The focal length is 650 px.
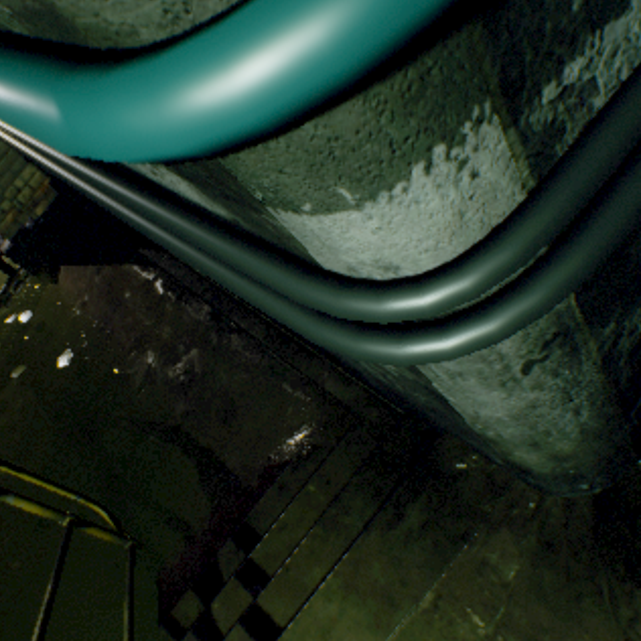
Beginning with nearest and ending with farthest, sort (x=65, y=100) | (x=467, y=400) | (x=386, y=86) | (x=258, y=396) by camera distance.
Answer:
1. (x=65, y=100)
2. (x=386, y=86)
3. (x=467, y=400)
4. (x=258, y=396)

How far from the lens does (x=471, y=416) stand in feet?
5.04

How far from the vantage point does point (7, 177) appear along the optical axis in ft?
16.0

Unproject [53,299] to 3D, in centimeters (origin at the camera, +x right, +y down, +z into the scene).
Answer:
(-226, -18, 519)

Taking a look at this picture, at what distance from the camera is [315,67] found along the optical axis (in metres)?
0.54

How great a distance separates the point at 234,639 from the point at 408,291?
5.96ft

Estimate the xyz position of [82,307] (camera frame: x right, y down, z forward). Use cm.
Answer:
(-188, -10, 485)

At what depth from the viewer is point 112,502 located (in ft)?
12.6

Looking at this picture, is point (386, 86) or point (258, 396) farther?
point (258, 396)

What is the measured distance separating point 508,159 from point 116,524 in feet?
10.8

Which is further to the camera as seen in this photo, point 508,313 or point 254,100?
point 508,313

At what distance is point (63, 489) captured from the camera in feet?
11.1

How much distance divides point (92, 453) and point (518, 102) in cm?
388

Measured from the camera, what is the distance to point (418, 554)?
1.98 meters

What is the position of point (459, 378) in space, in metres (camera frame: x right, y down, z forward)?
(0.26, 0.11, 1.31)

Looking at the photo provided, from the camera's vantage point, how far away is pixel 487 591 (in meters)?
1.85

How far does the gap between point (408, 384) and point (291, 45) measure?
1.29m

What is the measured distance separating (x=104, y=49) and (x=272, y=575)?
2227mm

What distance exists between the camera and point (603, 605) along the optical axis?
1719mm

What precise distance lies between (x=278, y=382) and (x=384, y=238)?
236 centimetres

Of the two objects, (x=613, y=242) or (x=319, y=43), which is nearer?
(x=319, y=43)

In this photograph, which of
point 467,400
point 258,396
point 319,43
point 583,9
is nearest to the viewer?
point 319,43

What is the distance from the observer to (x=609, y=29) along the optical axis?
913mm
